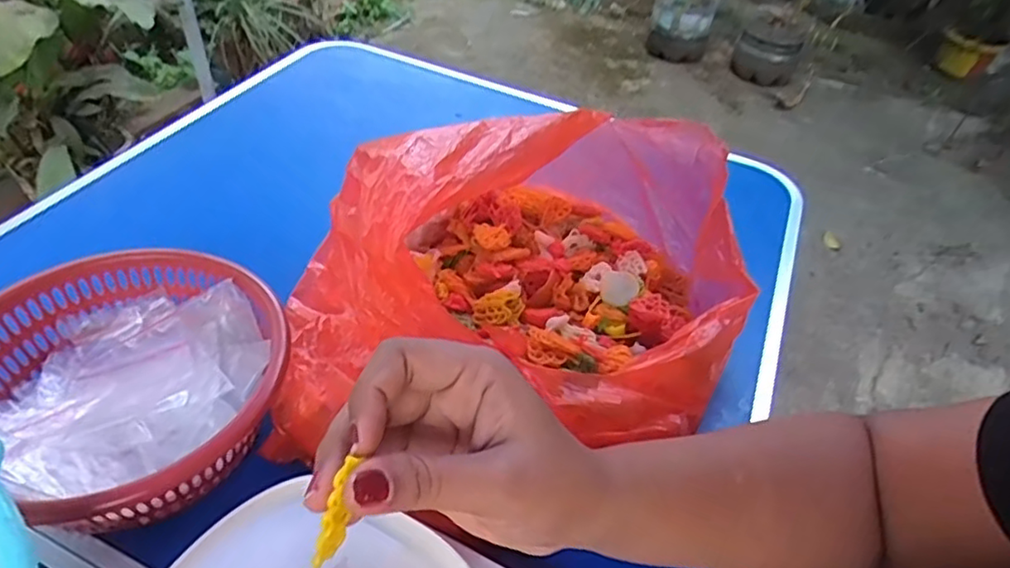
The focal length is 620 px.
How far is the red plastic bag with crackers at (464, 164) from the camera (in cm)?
41.5
